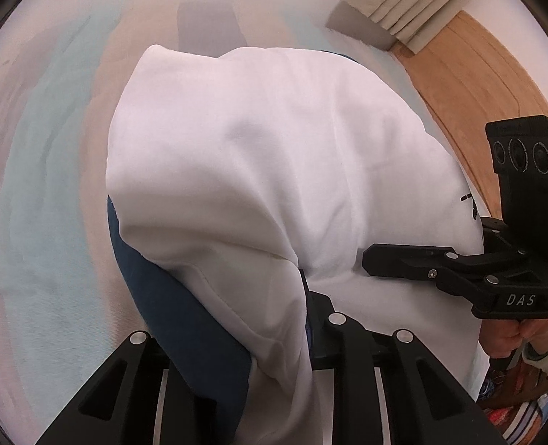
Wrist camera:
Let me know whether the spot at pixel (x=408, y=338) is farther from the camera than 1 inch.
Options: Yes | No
Yes

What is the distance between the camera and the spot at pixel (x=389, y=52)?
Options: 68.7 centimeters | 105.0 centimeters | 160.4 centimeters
68.7 centimeters

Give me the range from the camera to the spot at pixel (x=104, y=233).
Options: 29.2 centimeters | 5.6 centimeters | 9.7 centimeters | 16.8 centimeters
16.8 centimeters

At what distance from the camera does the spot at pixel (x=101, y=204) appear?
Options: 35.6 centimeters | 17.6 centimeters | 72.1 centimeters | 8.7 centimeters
17.6 centimeters

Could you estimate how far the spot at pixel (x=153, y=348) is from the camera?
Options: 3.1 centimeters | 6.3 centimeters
6.3 centimeters

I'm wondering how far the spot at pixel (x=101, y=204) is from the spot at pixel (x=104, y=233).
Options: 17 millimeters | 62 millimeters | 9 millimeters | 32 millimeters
32 millimeters

